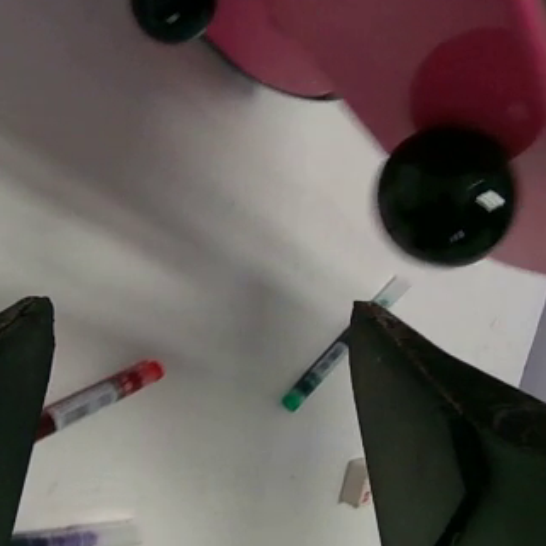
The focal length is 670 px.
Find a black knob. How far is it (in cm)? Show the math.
Pixel: (444, 182)
Edges: (446, 126), (446, 266)
Size in pixels = 266 - 126 = 140 px
Actual size ≈ 2.9 cm
Depth = focal length · actual size / size in pixels = 670 · 2.9 / 140 = 13.9 cm
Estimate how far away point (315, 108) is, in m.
0.366
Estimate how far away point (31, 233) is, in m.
0.246
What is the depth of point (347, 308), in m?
0.437
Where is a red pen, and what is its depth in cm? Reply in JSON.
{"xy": [58, 415], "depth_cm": 26.7}
